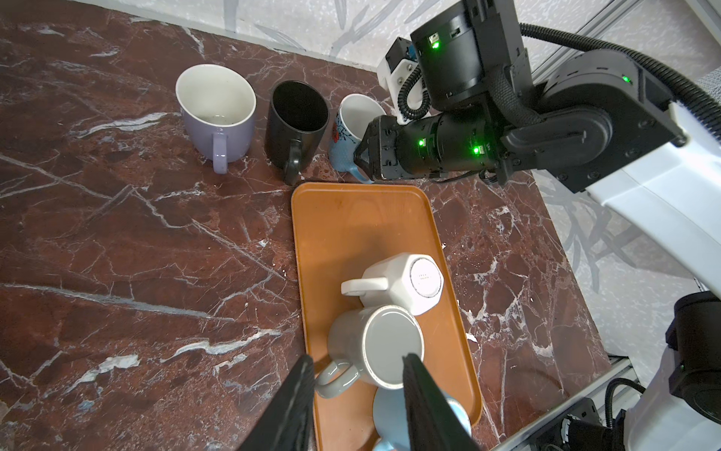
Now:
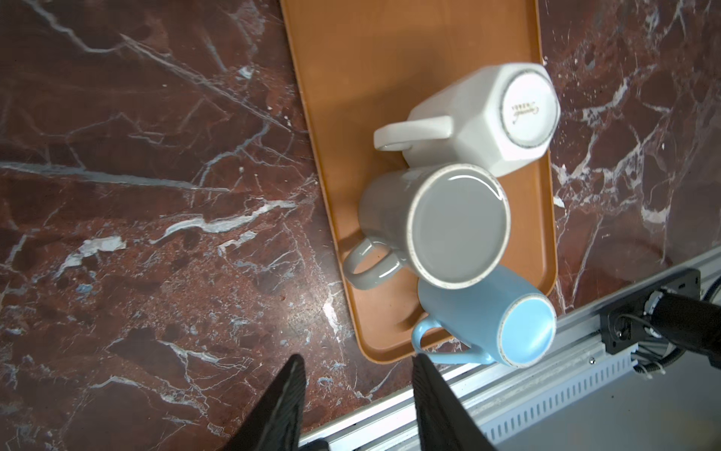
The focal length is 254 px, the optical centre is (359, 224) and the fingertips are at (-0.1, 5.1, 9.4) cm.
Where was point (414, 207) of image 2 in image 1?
[365, 330]
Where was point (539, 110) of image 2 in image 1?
[431, 278]
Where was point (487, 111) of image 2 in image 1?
[403, 277]
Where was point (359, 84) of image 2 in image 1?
[333, 253]
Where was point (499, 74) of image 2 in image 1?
[408, 258]
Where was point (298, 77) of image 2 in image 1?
[296, 248]
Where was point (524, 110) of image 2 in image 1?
[424, 277]
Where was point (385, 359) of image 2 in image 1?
out of view
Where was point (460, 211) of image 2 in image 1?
[393, 334]
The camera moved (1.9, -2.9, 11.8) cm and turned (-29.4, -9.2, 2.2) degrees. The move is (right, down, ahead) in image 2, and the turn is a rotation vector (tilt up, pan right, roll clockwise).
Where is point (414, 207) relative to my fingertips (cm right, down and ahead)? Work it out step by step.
Same point in image 1: (365, 330)
Lens distortion: small, but non-square pixels can throw off triangulation
Depth ≈ 15.0 cm
Right of the camera = (x - centre x) * depth / focal length = (414 - 359) * 15.0 / 254 = 3.2 cm
Down from the camera = (y - centre y) * depth / focal length = (207 - 224) * 15.0 / 254 = -1.0 cm
Offset = (right, down, depth) - fingertips = (3.2, -1.0, 15.0) - (-0.1, 5.1, 9.4) = (3.3, -6.1, 5.6) cm
Between the fingers? no
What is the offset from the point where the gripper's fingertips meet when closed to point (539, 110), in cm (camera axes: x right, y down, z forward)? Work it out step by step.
Same point in image 1: (431, 278)
Lens distortion: small
With the camera's turn undone = (431, 278) rotated by (29.4, 9.2, -2.2) degrees = (481, 139)
Shift in x = 481 - 539 = -58 px
Pixels from centre = 481 - 359 = 122 px
Depth = (focal length * move right - pixels from centre * move ahead) / shift = (254 * 1.9 - 122 * 11.8) / (-58) = (482.6 - 1439.6) / (-58) = -957 / (-58) = 16.5 cm
Right of the camera ≈ 11.8 cm
Down from the camera ≈ -7.0 cm
Offset = (right, down, depth) - fingertips = (11.8, -7.0, 16.5) - (-0.1, 5.1, 9.4) = (11.9, -12.1, 7.1) cm
Between the fingers? no
